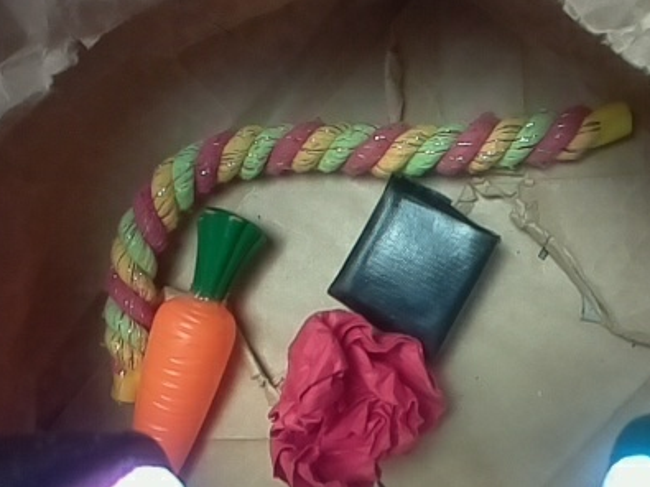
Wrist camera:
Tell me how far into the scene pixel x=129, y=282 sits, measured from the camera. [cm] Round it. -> 20 centimetres.
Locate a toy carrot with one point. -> x=183, y=361
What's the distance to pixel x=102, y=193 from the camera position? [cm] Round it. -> 20 centimetres.
